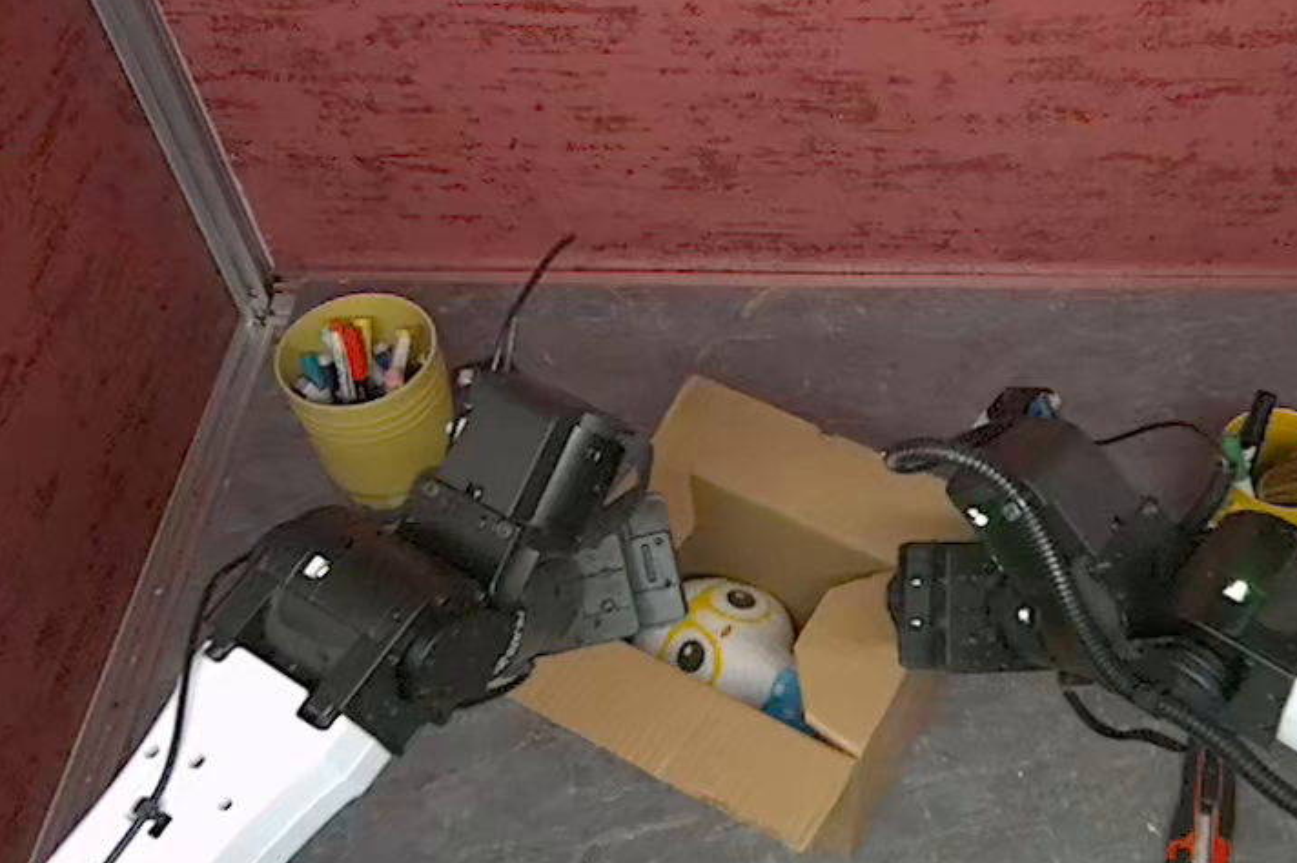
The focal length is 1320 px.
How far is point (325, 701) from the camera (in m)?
0.443
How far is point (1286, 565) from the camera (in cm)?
52.7
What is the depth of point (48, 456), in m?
0.958
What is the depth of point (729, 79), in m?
1.088
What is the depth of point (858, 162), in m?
1.155
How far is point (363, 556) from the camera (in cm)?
47.5
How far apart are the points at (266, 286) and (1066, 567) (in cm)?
95.8
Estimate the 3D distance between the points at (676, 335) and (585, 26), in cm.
28.6
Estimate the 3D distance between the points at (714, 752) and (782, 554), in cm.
15.3
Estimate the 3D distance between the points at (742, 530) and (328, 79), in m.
0.544
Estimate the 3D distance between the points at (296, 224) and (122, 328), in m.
0.210
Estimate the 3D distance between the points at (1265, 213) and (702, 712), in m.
0.725
